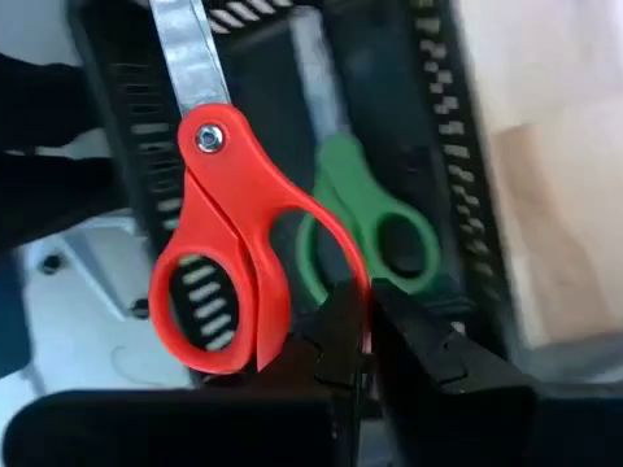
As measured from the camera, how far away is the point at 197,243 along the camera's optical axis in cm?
11.0

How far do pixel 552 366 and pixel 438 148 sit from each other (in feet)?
0.32

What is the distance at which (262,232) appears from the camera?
10.8cm

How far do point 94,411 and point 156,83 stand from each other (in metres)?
0.14

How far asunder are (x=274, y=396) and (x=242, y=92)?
0.16 metres

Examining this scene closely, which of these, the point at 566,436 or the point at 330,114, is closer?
the point at 566,436

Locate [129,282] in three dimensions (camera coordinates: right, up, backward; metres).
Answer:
(-0.499, -0.133, -1.185)

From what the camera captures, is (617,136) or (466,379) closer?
(466,379)

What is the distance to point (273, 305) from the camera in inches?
4.36

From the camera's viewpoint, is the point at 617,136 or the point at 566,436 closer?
the point at 566,436

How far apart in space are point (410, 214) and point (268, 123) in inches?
2.71

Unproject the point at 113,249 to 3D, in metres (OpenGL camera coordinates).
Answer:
(-0.535, -0.044, -1.171)

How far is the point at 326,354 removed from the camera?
6.8 centimetres

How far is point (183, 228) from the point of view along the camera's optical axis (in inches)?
4.33

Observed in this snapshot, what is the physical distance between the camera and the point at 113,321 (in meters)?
1.24

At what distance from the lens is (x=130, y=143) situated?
0.14 metres

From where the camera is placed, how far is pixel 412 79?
0.15 m
